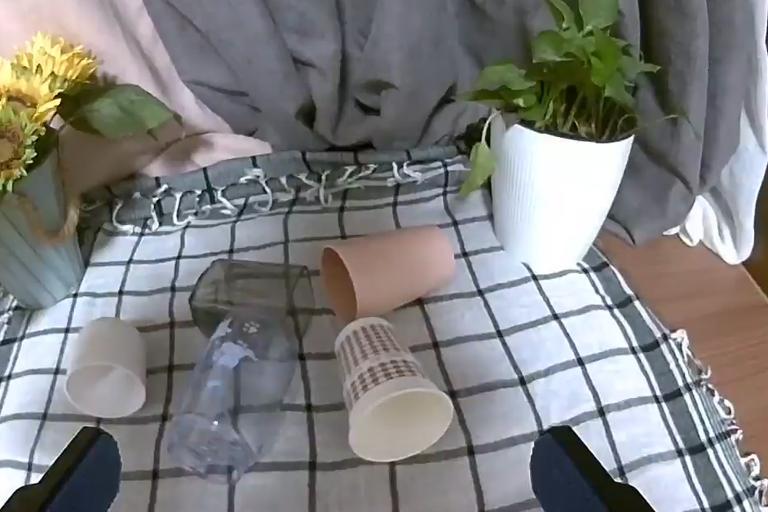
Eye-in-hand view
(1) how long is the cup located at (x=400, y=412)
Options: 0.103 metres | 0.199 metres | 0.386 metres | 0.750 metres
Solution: 0.103 metres
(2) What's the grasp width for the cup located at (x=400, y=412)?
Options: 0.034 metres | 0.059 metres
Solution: 0.059 metres
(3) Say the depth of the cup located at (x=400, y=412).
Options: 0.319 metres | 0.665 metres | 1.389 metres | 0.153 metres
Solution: 0.319 metres
